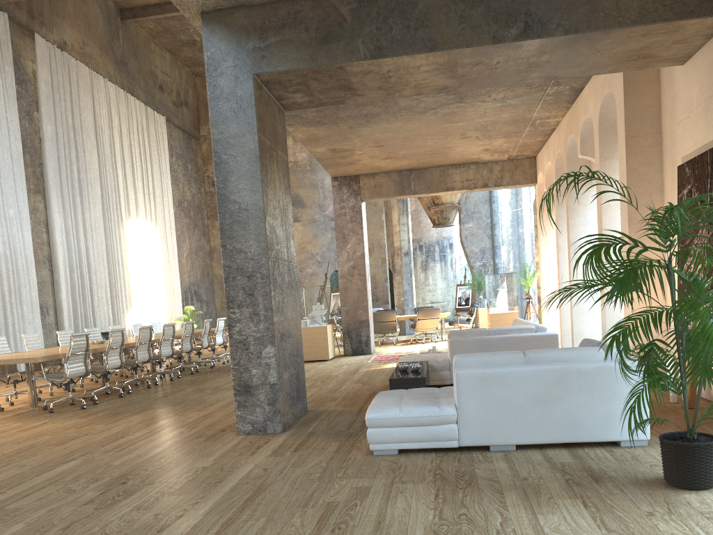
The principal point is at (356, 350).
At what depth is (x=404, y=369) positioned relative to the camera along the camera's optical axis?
22.3 feet

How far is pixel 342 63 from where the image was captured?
17.6ft

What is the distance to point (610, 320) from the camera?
7.97m

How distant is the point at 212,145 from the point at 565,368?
144 inches

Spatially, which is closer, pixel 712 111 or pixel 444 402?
pixel 444 402

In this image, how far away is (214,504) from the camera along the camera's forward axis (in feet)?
12.4

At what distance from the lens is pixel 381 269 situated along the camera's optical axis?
20061 millimetres

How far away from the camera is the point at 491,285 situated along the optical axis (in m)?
56.9

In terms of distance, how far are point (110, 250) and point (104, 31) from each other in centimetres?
723

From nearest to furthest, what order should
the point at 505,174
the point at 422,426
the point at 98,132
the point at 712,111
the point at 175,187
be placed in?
the point at 422,426, the point at 712,111, the point at 505,174, the point at 98,132, the point at 175,187

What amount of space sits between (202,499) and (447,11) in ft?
14.5

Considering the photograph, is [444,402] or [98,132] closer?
[444,402]

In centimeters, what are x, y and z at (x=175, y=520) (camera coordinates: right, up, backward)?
(-104, -98, -351)

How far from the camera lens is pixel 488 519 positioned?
319cm

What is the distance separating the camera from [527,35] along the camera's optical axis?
514 cm

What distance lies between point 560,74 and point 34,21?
1571cm

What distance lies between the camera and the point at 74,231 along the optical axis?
16977 mm

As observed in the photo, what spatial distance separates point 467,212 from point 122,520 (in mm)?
17037

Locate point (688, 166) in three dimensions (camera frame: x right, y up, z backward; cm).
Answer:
(321, 178, -591)

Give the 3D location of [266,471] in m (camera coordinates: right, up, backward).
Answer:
(-0.65, -0.88, -4.43)

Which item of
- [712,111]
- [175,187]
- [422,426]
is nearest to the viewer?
[422,426]

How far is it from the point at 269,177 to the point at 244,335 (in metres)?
1.53
